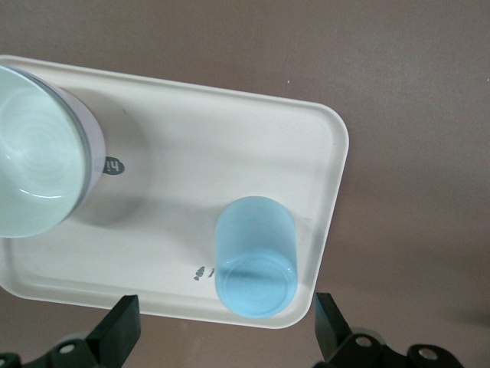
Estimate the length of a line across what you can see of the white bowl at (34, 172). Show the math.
Real size ~ 9.8 cm
Edge pixels: (53, 86), (53, 227)
Apparent size = 227 - 86 = 141 px
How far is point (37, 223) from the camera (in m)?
0.225
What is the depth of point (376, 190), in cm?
26.7
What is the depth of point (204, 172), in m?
0.259
